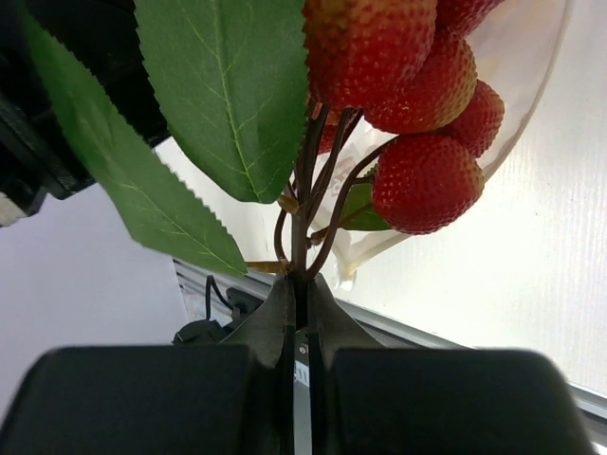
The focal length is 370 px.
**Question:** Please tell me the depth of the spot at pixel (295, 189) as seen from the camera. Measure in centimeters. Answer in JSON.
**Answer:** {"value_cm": 12.5}

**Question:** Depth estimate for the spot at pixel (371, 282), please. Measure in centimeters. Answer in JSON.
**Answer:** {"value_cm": 38.3}

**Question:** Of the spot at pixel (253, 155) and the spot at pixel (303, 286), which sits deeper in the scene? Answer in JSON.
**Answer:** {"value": "spot at pixel (303, 286)"}

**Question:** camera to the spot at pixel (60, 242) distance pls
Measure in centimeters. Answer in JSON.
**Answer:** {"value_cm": 61.5}

